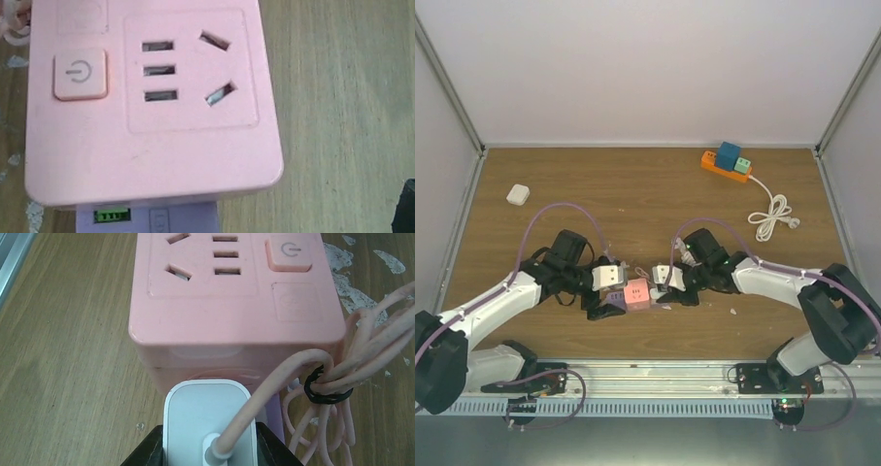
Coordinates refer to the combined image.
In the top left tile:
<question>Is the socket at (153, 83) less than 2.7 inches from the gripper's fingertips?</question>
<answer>yes</answer>
